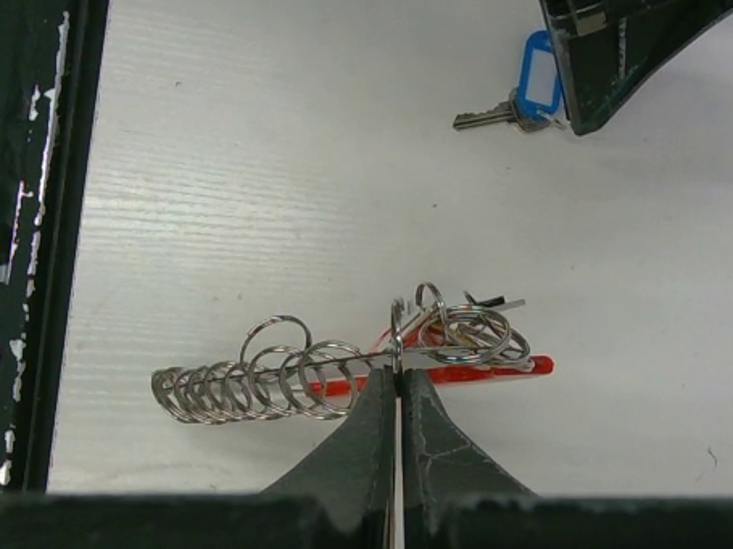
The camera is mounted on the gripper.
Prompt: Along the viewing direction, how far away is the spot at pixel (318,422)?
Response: Roughly 27.3 cm

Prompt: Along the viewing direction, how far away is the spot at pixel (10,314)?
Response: Roughly 26.2 cm

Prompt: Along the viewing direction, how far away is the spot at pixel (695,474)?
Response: Roughly 29.5 cm

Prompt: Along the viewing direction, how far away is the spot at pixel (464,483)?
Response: Roughly 8.0 cm

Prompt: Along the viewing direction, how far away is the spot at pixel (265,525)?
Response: Roughly 3.3 cm

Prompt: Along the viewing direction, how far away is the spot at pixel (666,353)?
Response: Roughly 30.4 cm

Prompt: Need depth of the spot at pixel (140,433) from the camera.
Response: Roughly 26.2 cm

